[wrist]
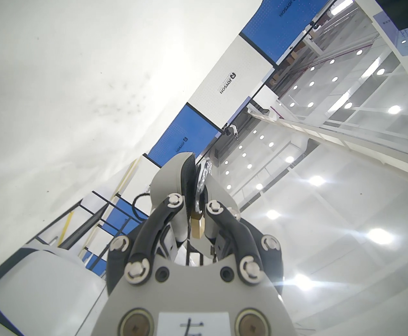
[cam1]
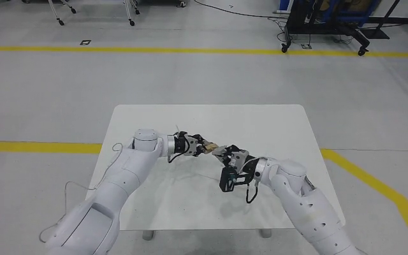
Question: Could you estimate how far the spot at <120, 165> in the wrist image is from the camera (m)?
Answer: 0.40

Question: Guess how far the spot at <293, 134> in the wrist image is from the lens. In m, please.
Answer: 10.47

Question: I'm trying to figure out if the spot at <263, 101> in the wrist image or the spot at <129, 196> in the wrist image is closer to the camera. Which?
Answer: spot at <129, 196> in the wrist image

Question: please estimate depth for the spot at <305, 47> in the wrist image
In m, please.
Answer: 11.83

